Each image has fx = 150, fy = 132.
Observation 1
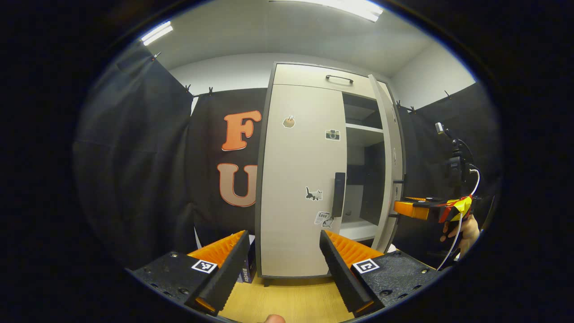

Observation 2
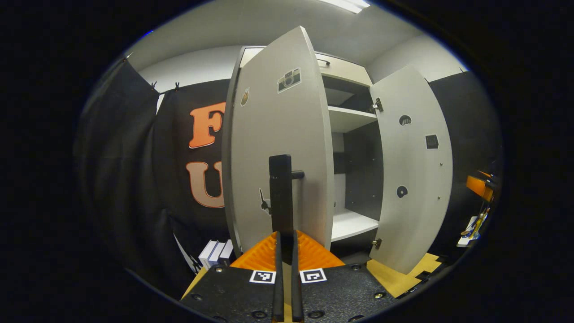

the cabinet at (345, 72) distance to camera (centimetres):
14.0
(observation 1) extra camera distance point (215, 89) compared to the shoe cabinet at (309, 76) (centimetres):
64.5
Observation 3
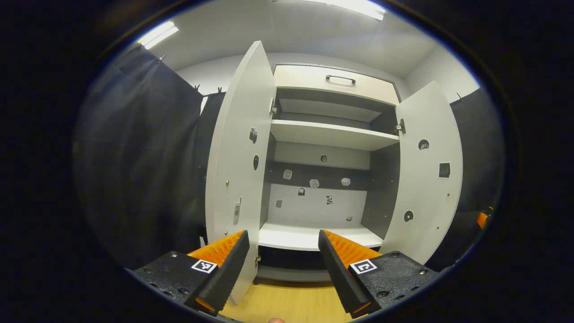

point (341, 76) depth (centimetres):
15.0
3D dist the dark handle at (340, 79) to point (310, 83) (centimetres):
4.3
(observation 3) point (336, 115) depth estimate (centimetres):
23.6
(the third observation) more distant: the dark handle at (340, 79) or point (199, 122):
point (199, 122)
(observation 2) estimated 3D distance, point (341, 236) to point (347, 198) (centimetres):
11.1
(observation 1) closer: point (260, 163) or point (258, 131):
point (260, 163)
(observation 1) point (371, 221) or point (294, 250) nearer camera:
point (294, 250)
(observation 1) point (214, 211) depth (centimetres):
93.9
